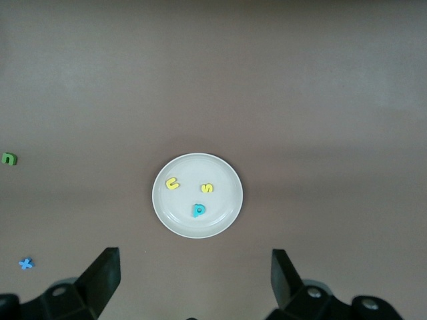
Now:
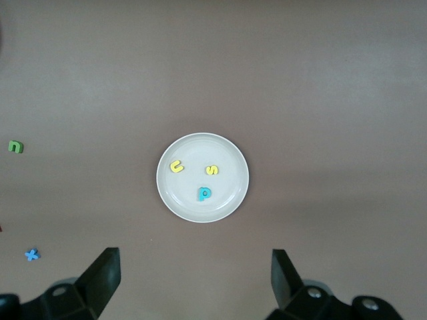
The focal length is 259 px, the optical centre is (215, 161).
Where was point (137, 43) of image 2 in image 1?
[135, 59]
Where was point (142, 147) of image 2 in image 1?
[138, 163]
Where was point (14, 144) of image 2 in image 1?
[7, 156]
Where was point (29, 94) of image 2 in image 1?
[22, 106]
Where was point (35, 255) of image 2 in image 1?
[29, 264]
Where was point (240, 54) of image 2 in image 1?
[239, 75]
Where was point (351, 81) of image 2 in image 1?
[347, 106]
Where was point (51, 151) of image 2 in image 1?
[46, 164]
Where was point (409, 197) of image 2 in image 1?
[394, 217]
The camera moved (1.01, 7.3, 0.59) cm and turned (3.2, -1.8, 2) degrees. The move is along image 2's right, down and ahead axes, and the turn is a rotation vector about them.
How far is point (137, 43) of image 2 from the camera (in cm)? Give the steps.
In image 1: (135, 59)
Lens distortion: small
Without the rotation = (135, 59) rotated by (-3.2, 1.8, -2) degrees = (142, 79)
Parallax in y = 79 - 43 = 36 px
Pixels from centre = 79 - 161 = -82 px
Depth = (focal length * move down - pixels from centre * move ahead) / parallax = (259 * 7.3 - (-82) * 0.59) / 36 = (1890.7 - (-48.38)) / 36 = 1939.08 / 36 = 53.9 cm
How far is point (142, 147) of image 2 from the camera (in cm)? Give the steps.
In image 1: (138, 163)
Lens distortion: small
Without the rotation = (138, 163) rotated by (-3.2, 1.8, -2) degrees = (147, 180)
Parallax in y = 180 - 147 = 33 px
Pixels from centre = 180 - 161 = 19 px
Depth = (focal length * move down - pixels from centre * move ahead) / parallax = (259 * 7.3 - 19 * 0.59) / 33 = (1890.7 - 11.21) / 33 = 1879.49 / 33 = 57.0 cm
